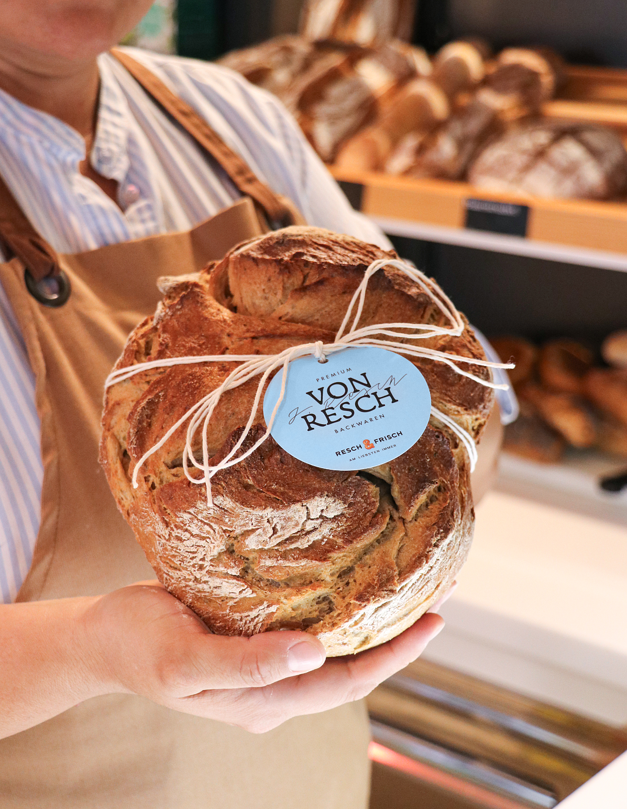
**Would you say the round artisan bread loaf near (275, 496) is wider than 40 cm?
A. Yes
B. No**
B

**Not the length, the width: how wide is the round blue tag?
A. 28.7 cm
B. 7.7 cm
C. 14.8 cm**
B

